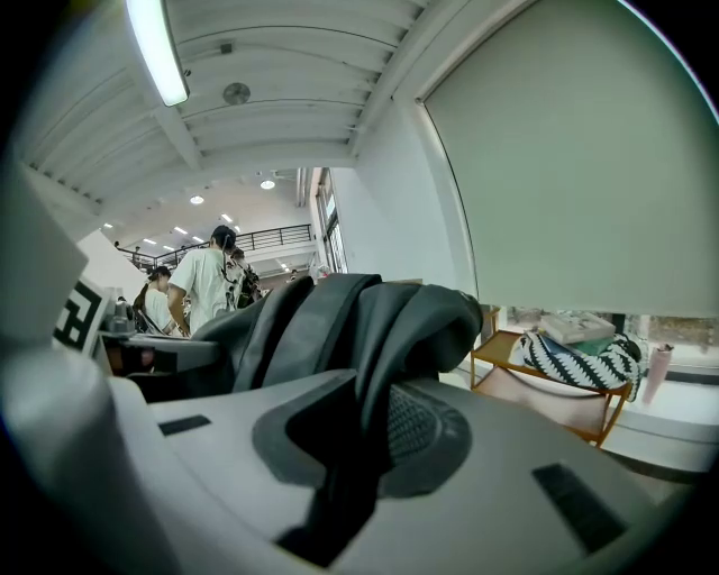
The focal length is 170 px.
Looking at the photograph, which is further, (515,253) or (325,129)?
(325,129)

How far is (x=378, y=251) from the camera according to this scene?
1943 millimetres

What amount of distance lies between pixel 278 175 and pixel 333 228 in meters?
2.856

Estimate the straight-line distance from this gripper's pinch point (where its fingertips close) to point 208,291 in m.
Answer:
0.994

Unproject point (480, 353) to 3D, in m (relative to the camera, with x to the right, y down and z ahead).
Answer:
(0.543, 0.316, 0.674)

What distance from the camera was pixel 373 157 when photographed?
5.157ft

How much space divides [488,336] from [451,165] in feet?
4.384

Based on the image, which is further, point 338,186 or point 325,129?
point 338,186

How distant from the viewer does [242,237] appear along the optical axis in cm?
522.3

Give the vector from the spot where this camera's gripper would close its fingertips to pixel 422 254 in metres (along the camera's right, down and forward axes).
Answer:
(0.468, -0.302, 1.178)

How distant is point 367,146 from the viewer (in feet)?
5.268

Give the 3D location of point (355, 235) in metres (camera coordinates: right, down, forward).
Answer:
(-0.133, -0.757, 2.470)

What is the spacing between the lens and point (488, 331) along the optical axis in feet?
3.692

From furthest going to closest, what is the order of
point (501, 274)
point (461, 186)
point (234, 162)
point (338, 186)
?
point (338, 186) → point (234, 162) → point (461, 186) → point (501, 274)

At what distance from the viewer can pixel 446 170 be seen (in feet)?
3.397

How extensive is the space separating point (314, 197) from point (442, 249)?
18.402 feet

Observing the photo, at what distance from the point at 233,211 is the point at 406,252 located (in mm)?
6536

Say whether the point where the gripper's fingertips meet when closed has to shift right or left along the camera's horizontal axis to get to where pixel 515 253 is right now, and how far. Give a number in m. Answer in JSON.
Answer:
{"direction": "right", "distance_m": 0.895}

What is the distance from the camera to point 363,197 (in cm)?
198.7

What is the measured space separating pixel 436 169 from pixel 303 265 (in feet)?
20.755

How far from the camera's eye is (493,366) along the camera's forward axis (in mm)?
805

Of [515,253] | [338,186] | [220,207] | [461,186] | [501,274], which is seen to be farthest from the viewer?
[220,207]

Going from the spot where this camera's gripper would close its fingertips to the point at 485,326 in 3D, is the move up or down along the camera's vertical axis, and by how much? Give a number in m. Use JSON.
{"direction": "down", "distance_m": 0.259}

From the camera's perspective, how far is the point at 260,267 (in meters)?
6.046

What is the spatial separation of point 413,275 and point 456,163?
952 mm

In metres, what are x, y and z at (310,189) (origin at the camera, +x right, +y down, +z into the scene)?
(-1.763, -3.170, 4.976)

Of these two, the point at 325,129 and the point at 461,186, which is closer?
the point at 461,186
